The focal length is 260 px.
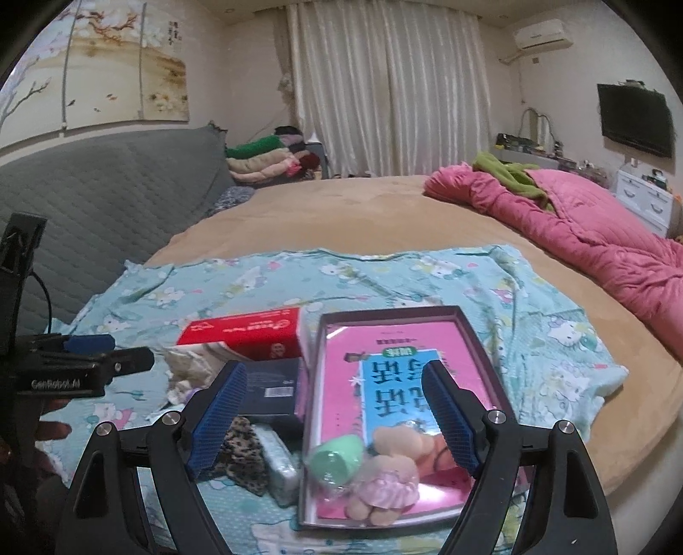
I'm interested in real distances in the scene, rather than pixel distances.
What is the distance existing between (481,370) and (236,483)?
1.069 feet

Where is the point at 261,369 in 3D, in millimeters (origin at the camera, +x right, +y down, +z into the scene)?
(-84, 86, 278)

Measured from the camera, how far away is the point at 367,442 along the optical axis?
24.6cm

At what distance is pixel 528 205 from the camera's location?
68.9cm

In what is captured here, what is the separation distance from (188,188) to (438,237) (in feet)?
4.085

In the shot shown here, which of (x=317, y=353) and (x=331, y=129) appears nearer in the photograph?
(x=317, y=353)

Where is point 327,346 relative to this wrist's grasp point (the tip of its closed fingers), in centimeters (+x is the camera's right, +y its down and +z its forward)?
(-1.5, 4.2, 24.7)

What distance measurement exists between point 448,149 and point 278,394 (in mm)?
3113

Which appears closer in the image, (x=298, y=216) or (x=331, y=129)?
(x=298, y=216)

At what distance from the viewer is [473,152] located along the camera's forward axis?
2478 millimetres

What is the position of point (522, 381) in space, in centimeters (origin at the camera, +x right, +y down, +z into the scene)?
(24.5, 11.8, 27.0)

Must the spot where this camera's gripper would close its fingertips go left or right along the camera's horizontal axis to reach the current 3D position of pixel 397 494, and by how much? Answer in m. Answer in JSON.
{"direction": "right", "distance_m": 0.050}

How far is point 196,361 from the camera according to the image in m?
0.283

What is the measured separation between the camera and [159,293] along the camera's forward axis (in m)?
0.580

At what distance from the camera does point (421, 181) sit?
147.8 cm

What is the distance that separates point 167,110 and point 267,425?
74.69 inches

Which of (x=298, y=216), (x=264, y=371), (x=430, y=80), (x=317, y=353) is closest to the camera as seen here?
(x=264, y=371)

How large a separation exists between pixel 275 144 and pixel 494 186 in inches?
61.31

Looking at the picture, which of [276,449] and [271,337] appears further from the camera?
[271,337]

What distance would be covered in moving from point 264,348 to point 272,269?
35.8cm

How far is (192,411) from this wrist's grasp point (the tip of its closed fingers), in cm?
7.5

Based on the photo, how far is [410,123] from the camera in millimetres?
2327

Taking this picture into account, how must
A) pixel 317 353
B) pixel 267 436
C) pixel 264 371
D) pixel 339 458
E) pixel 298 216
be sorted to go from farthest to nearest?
pixel 298 216 → pixel 317 353 → pixel 264 371 → pixel 267 436 → pixel 339 458

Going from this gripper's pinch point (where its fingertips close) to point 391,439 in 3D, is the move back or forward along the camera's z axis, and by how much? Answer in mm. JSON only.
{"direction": "forward", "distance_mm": 84}

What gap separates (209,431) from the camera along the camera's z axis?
2.84 inches

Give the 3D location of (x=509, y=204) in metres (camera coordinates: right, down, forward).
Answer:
(0.592, -0.301, 0.725)

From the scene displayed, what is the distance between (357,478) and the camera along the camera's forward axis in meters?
0.187
